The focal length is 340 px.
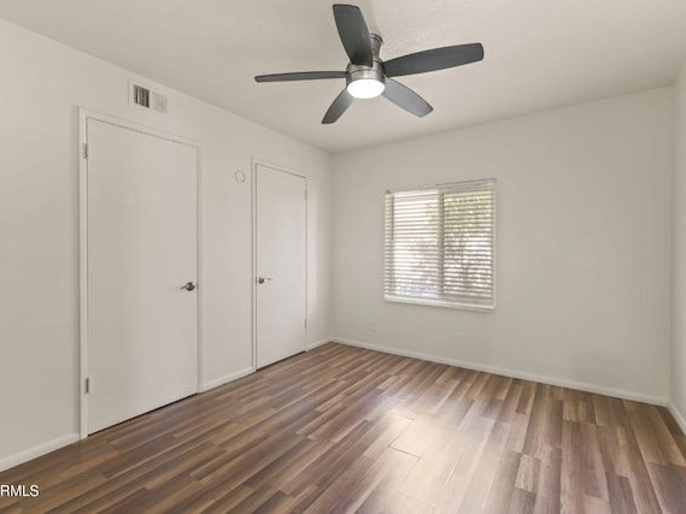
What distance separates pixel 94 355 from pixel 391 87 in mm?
2732

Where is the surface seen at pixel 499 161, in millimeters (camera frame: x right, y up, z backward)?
(1611, 981, -3553)

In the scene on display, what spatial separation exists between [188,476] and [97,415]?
97cm

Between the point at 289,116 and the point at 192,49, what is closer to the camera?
the point at 192,49

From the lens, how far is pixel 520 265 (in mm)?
3473

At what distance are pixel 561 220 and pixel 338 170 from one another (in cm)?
273

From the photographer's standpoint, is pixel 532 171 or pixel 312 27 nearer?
pixel 312 27

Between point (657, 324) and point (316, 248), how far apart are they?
11.4 ft

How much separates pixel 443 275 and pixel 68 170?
351 centimetres

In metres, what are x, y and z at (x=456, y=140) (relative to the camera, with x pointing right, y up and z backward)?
(1.25, 1.29, -3.80)

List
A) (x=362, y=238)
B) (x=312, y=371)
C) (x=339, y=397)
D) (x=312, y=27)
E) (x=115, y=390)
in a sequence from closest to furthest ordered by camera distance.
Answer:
1. (x=312, y=27)
2. (x=115, y=390)
3. (x=339, y=397)
4. (x=312, y=371)
5. (x=362, y=238)

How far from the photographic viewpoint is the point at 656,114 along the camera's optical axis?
113 inches

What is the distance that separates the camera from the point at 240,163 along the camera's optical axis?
3.46 metres

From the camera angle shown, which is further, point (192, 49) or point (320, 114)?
point (320, 114)

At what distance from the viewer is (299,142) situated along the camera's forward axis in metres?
4.22

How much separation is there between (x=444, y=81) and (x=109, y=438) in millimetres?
3584

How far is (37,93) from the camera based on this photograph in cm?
213

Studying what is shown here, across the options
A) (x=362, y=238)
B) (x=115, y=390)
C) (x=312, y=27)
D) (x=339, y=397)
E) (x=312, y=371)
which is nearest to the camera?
(x=312, y=27)

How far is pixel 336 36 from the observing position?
2156mm

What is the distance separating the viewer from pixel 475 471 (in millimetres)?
2034

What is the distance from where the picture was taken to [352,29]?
1660 millimetres

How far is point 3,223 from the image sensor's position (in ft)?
6.53

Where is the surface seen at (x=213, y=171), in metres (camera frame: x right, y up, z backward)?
(-1.22, 0.80, -3.20)
